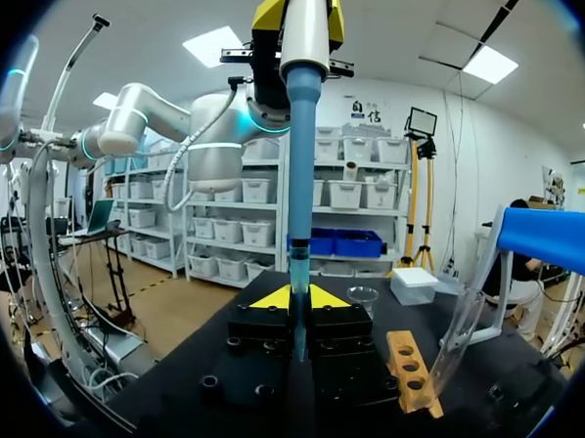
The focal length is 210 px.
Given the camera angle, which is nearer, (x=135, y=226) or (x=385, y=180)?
(x=385, y=180)

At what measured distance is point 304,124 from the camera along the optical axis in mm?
98

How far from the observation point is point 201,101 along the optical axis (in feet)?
0.966

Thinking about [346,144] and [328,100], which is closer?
[346,144]

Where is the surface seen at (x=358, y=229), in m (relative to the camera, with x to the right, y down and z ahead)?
(0.752, 0.120, 2.275)

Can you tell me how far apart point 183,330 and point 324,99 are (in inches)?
111.57

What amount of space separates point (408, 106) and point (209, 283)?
3.274m

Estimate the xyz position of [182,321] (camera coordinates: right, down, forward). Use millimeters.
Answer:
(-931, 863, 1405)

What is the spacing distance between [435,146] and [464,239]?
1.234 m

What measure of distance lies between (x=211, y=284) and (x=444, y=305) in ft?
7.716

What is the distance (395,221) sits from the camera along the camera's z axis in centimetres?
208.3

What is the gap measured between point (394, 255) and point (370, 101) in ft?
6.005

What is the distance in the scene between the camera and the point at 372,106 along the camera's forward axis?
2106mm

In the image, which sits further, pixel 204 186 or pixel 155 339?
pixel 155 339

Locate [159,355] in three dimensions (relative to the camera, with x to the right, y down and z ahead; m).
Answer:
(-0.890, 0.911, 0.932)

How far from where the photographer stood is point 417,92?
194.4 centimetres

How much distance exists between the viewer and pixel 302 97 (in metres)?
0.096

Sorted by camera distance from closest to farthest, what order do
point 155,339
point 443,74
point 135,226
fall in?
point 155,339 < point 443,74 < point 135,226

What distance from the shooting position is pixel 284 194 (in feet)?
6.147

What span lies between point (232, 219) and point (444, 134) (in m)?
2.881

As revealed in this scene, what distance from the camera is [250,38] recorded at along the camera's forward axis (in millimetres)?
1491

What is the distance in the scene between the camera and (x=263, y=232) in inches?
76.25

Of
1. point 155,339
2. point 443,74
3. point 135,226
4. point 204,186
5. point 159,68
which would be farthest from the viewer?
point 135,226
